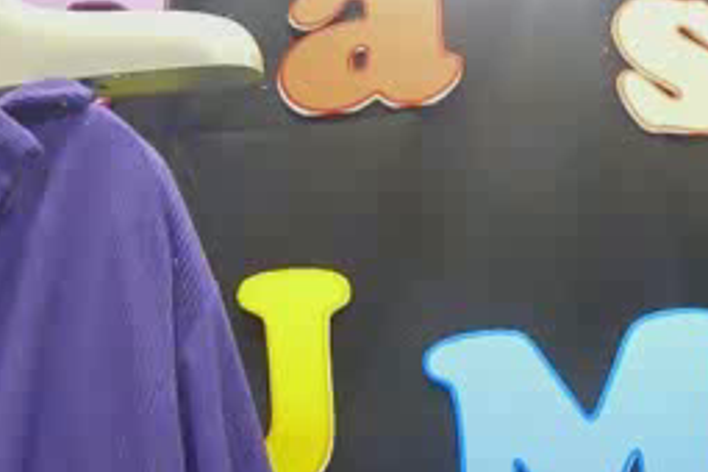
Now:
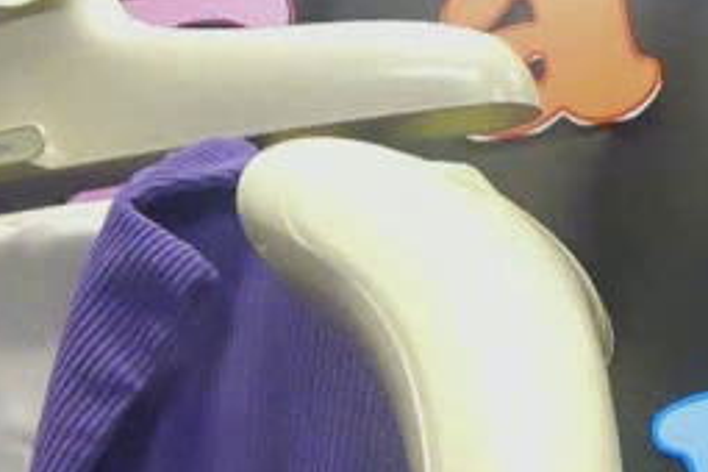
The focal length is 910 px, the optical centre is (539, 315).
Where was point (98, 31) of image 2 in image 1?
out of view
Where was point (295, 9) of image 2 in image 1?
out of view
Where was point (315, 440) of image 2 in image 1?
[86, 249]
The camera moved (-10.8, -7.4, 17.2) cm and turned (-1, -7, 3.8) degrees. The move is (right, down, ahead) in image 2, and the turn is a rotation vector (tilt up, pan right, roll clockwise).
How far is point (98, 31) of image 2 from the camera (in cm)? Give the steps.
Match in image 1: out of view, so can't triangulate
Depth: about 32.6 cm
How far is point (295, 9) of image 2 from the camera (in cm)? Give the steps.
Match in image 1: out of view, so can't triangulate
Depth: about 88.6 cm
